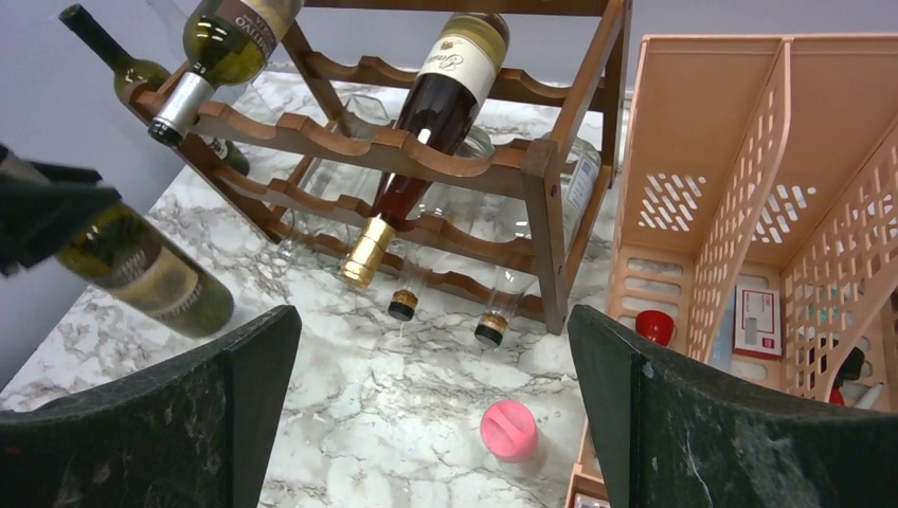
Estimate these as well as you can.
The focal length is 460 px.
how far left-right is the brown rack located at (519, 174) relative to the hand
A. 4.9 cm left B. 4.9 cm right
B.
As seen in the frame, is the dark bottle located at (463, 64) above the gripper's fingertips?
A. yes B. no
A.
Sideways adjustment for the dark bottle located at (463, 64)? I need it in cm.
1.8 cm right.
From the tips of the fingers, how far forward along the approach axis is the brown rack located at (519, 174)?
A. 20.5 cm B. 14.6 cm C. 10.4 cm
B.
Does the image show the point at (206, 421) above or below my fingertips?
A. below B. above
A.
